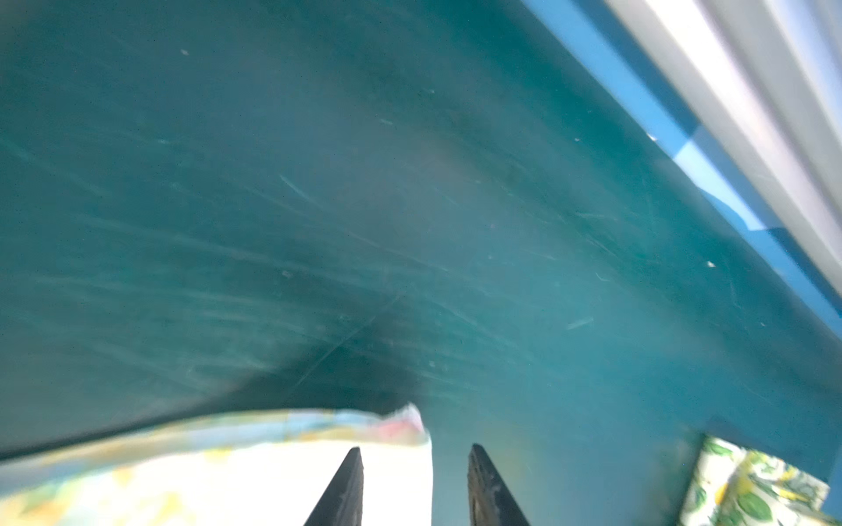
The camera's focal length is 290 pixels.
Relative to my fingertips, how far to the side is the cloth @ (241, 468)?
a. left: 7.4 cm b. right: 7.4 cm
a
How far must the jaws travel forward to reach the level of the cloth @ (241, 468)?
1.8 cm
